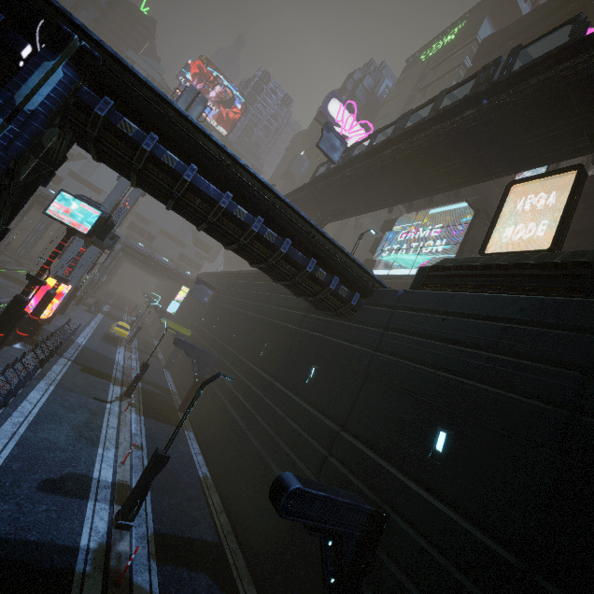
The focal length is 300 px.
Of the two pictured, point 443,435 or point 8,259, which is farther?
point 8,259

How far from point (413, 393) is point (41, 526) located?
11.5m

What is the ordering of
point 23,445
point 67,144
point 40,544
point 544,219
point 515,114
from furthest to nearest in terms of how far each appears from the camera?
point 544,219 > point 515,114 > point 23,445 > point 67,144 > point 40,544

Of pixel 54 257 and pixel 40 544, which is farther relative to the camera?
pixel 54 257

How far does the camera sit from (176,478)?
46.1ft

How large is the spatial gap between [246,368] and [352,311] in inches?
348

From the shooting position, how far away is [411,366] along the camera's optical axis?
9.98 metres

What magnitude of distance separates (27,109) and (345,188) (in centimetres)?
2318

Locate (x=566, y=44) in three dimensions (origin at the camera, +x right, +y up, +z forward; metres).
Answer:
(11.92, 11.18, 13.25)

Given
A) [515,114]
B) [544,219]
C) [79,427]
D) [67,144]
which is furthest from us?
[544,219]

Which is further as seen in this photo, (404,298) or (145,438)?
(145,438)

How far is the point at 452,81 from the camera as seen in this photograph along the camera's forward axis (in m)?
50.5

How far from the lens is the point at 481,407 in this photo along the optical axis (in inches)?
306

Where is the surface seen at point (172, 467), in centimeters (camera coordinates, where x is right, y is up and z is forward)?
(-617, -843, 1478)

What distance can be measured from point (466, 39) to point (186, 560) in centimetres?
7944

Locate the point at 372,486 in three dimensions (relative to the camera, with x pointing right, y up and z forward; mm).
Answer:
(2236, -5618, 8891)

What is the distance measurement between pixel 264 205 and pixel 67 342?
77.9ft

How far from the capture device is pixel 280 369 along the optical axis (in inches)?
650

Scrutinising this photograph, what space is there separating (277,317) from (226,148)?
38.7ft

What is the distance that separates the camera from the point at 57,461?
36.3ft

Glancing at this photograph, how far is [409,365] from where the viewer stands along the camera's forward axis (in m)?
10.1

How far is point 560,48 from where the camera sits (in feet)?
44.0

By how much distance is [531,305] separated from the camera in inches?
319
